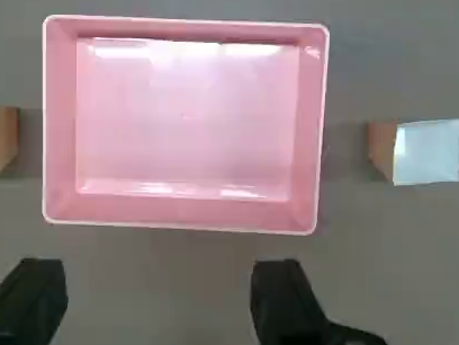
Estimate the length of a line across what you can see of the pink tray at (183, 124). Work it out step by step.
True size ≈ 32.1 cm
Edge pixels: (44, 120), (322, 129)
Size in the image = √((322 − 44)² + (129 − 120)²) = 278 px
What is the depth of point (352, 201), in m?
0.599
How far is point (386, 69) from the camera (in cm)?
57.8
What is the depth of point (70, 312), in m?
0.630
